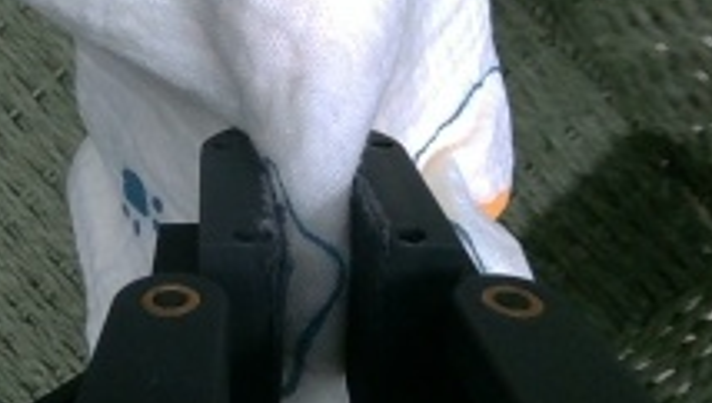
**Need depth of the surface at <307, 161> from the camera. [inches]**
3.6

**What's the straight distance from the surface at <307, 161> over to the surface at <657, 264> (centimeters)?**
19.7

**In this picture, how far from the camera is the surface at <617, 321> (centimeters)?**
25.7

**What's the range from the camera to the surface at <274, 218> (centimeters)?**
8.7

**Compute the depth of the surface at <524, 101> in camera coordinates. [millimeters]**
245

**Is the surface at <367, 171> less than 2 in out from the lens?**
no

